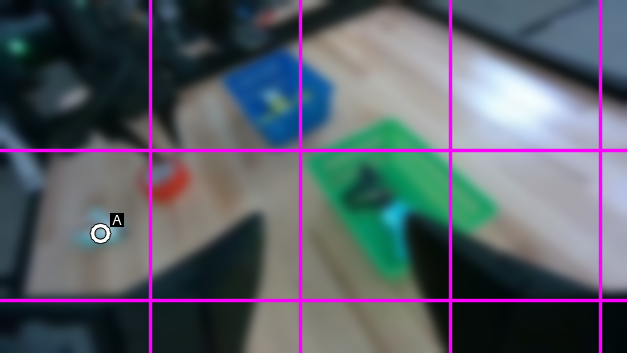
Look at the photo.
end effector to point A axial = 0.237 m
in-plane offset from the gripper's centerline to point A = Left 0.267 m, down 0.145 m
